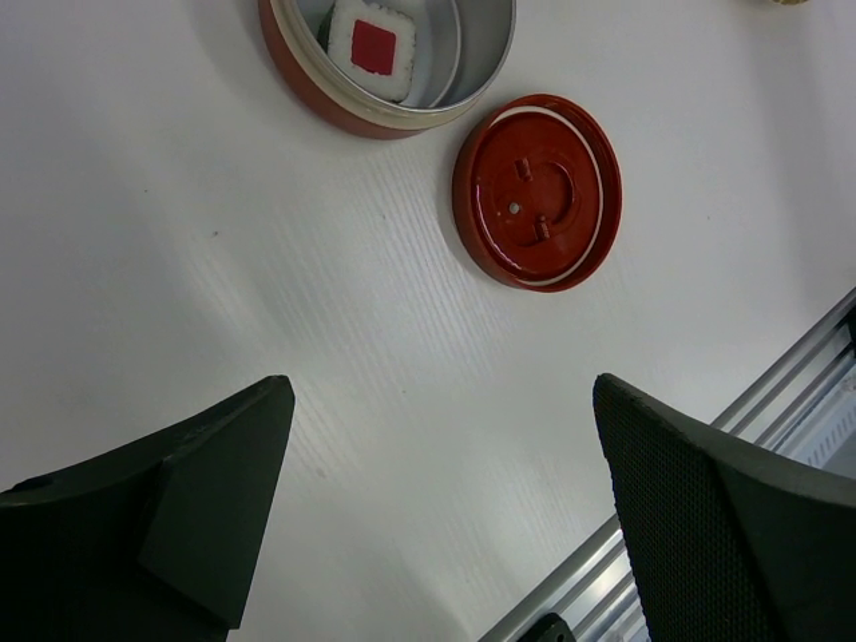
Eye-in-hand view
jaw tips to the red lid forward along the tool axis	19 centimeters
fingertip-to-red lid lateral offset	6 centimeters to the right
